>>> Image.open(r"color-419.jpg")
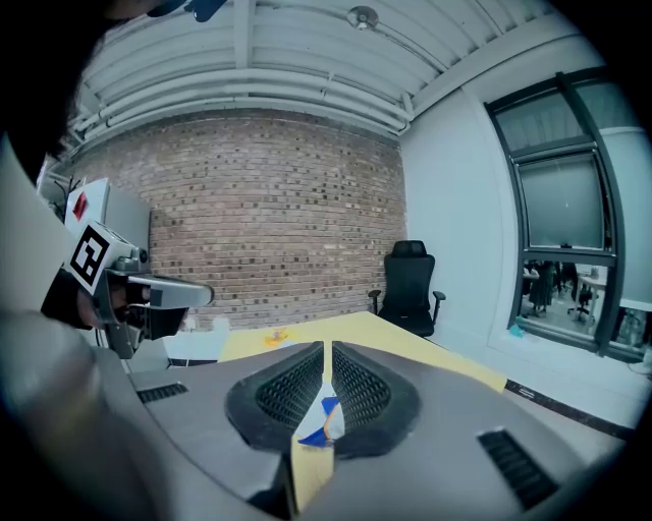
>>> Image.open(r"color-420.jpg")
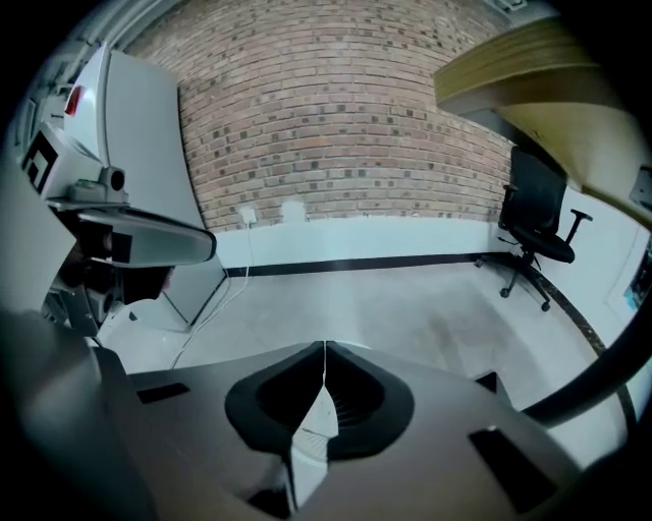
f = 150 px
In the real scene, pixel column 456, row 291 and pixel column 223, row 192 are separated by 1.6 meters, point to point.
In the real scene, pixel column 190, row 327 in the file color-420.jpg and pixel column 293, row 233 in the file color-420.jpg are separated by 0.9 meters, point to point.
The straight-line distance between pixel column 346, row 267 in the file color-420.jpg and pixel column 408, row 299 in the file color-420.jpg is 0.5 meters.
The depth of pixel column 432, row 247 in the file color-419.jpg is 1.4 meters.
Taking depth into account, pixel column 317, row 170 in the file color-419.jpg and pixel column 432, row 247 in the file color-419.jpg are 1.4 meters apart.
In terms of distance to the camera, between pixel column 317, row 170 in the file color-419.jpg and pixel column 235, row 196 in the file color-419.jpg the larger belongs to pixel column 317, row 170 in the file color-419.jpg.
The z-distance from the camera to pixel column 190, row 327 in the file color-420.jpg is 0.7 meters.
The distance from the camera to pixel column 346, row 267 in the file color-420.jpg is 1.1 meters.
